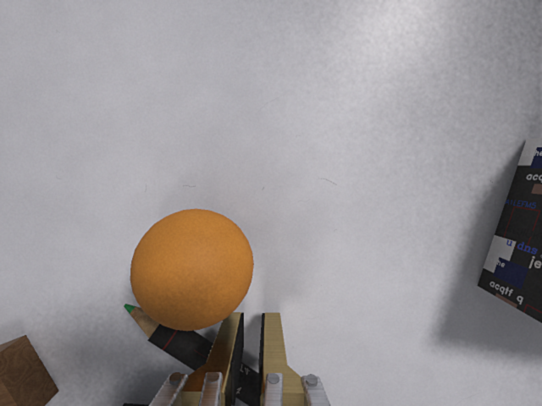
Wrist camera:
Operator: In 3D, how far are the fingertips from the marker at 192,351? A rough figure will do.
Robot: Approximately 4 centimeters
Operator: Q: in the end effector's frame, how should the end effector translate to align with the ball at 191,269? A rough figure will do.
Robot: Left: 2 centimeters, up: 6 centimeters
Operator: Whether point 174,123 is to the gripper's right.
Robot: Nope
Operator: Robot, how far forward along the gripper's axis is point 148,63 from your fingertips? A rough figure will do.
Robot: Approximately 1 centimeter
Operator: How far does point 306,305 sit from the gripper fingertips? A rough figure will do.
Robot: Approximately 4 centimeters
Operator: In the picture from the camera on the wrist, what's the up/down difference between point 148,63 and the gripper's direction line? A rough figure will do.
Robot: Up: 15 centimeters
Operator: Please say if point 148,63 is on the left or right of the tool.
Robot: Left
